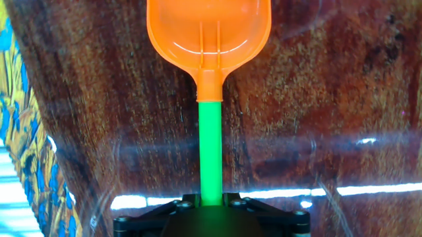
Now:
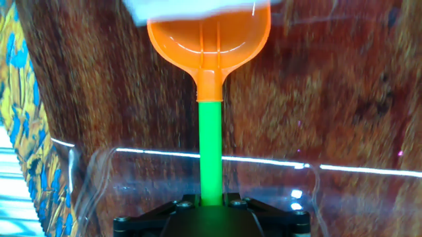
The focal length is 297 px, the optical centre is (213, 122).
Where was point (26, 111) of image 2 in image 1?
[14, 100]
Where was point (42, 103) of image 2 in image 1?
[32, 90]
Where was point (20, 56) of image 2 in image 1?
[5, 36]
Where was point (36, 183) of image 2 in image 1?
[32, 183]
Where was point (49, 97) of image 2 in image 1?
[38, 80]
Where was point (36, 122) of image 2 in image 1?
[27, 112]
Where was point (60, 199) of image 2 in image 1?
[60, 199]
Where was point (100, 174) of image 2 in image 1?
[101, 165]
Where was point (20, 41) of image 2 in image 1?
[4, 20]
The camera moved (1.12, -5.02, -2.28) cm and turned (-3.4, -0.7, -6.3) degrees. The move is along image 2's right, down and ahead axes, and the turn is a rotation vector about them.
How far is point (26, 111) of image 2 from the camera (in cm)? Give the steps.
Same point in image 1: (14, 100)
Lens distortion: small
Without the rotation = (14, 100) rotated by (3.4, 0.7, 6.3) degrees = (22, 61)
Shift in y = 61 - 111 = -50 px
Pixels from centre = 61 - 122 = -61 px
Depth = (focal length * move down - pixels from centre * move ahead) / shift = (297 * (-5.02) - (-61) * (-2.28)) / (-50) = (-1490.94 - 139.08) / (-50) = -1630.02 / (-50) = 32.6 cm
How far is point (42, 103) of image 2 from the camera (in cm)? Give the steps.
Same point in image 1: (32, 90)
Lens distortion: small
Without the rotation = (32, 90) rotated by (3.4, 0.7, 6.3) degrees = (41, 53)
Shift in y = 53 - 103 = -50 px
Pixels from centre = 53 - 122 = -69 px
Depth = (focal length * move down - pixels from centre * move ahead) / shift = (297 * (-5.02) - (-69) * (-2.28)) / (-50) = (-1490.94 - 157.32) / (-50) = -1648.26 / (-50) = 33.0 cm
